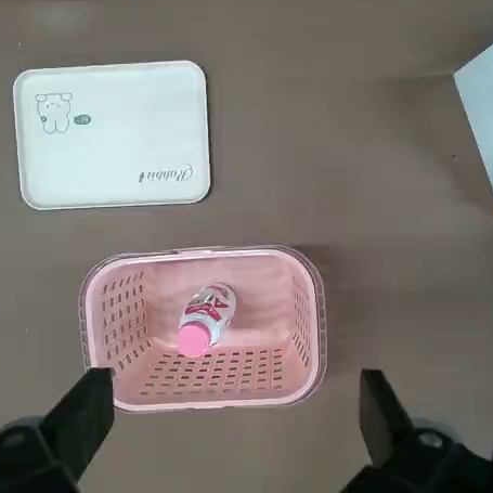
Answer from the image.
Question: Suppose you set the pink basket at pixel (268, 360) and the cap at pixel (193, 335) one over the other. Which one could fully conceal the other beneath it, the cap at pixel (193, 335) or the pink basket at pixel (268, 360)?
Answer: the pink basket

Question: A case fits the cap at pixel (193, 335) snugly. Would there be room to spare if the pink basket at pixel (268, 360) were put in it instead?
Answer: no

